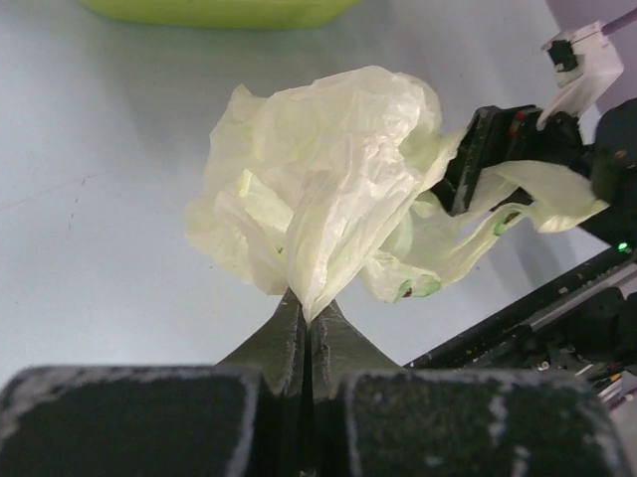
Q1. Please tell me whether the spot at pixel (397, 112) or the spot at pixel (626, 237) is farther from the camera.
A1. the spot at pixel (626, 237)

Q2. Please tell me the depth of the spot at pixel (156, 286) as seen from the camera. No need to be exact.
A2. 42 centimeters

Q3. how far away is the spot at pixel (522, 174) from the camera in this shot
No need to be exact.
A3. 34 centimeters

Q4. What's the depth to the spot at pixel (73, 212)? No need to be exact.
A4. 41 centimeters

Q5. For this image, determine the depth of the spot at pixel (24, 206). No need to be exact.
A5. 39 centimeters

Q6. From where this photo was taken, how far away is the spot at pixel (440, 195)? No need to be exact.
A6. 40 centimeters

